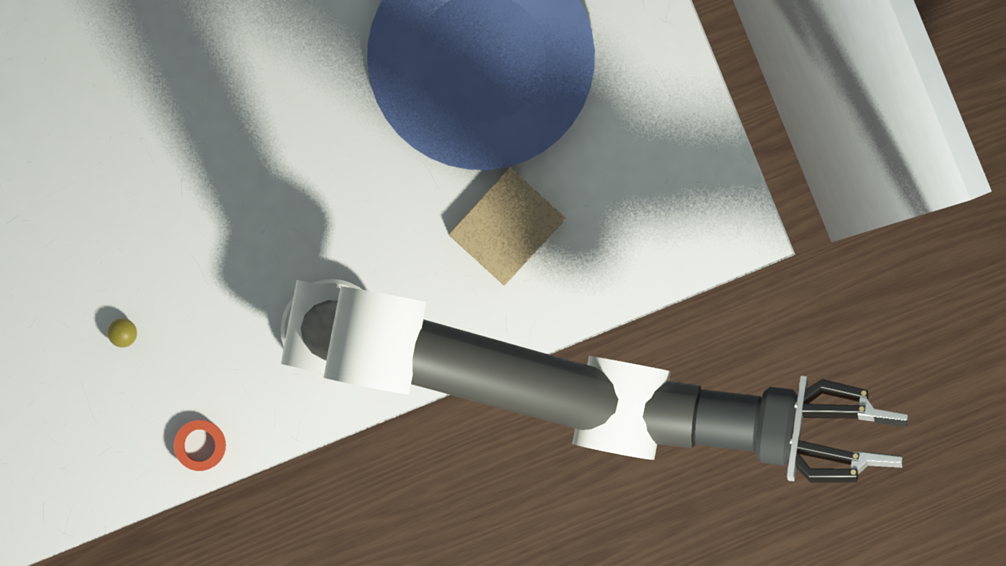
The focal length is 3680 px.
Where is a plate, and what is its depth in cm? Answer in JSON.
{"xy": [481, 75], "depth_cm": 368.3}
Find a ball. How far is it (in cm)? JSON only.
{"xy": [122, 332], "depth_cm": 365.2}
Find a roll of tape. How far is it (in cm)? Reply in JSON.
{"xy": [183, 453], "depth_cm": 366.1}
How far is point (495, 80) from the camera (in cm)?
368.3
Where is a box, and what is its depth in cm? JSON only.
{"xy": [506, 226], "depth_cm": 365.7}
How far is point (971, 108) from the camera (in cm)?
462.7
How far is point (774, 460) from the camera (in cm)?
336.0
